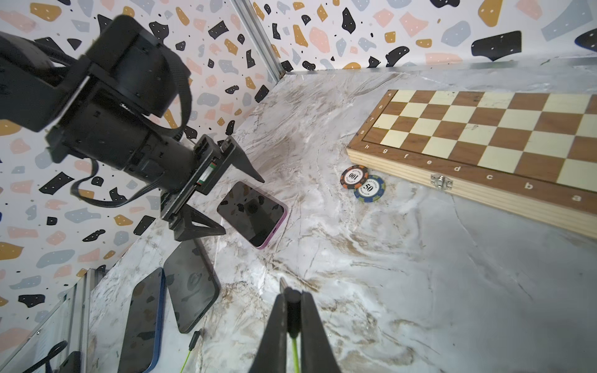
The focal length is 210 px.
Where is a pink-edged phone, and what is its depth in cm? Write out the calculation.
Position in the image: (256, 214)
Edge pixels: (238, 231), (264, 193)
Apparent size = sqrt((264 - 238)**2 + (231 - 193)**2) = 46 px
Real size ~ 7.3 cm
Depth = focal length * real size / apparent size = 210 * 7.3 / 46 = 33.3 cm
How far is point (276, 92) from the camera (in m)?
0.586
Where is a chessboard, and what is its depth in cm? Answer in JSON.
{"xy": [484, 128], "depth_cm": 22.1}
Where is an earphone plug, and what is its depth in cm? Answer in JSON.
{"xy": [289, 292], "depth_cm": 9.4}
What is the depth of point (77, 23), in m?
0.405
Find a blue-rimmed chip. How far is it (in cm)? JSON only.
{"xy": [368, 188], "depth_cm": 27.8}
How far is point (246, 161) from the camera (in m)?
0.266
